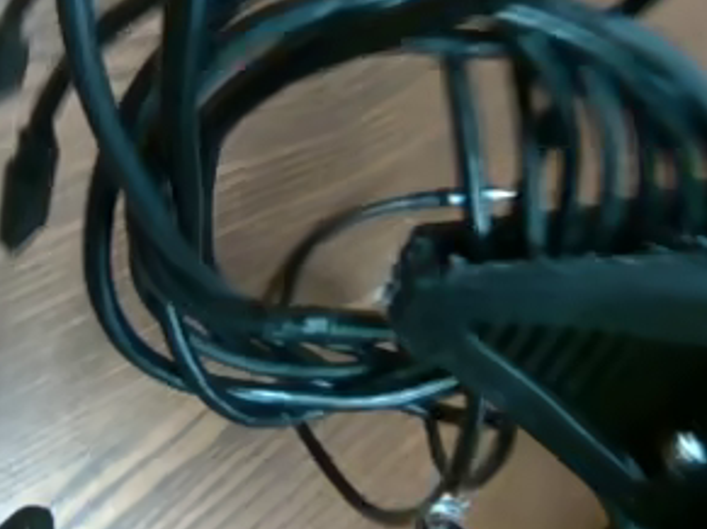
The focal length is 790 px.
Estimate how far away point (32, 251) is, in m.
0.256
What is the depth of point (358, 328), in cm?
17.3
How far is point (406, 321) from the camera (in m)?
0.156
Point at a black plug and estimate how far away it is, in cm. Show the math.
Position in the image: (32, 166)
Edge pixels: (16, 252), (36, 132)
Apparent size = √((36 − 16)² + (252 − 132)²) = 122 px
Physical size ≈ 3.9 cm
Distance = focal length × physical size ÷ apparent size = 790 × 3.9 ÷ 122 = 25.3 cm
